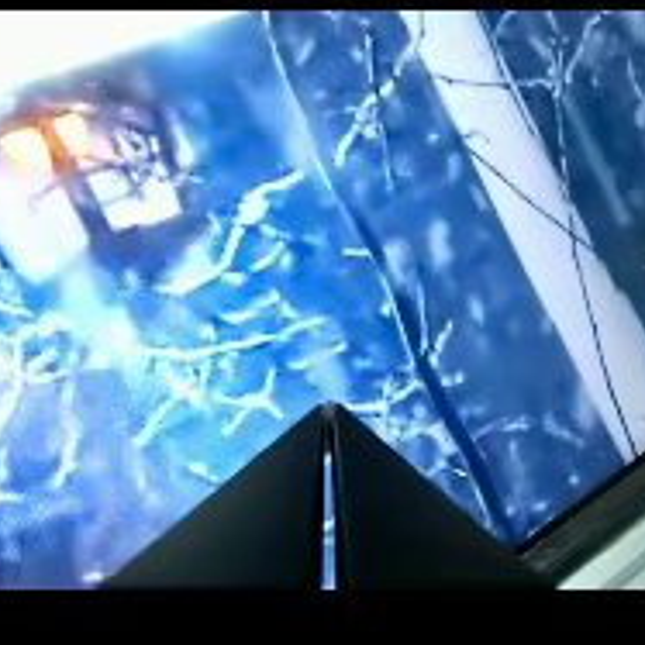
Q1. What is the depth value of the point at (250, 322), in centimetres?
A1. Its depth is about 34.7 cm.

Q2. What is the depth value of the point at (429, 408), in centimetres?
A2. Its depth is about 37.9 cm.

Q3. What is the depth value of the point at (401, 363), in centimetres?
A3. Its depth is about 37.5 cm.

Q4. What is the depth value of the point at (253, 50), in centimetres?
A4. Its depth is about 35.6 cm.

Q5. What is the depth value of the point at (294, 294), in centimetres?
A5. Its depth is about 35.6 cm.

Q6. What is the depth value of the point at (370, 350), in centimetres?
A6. Its depth is about 36.9 cm.

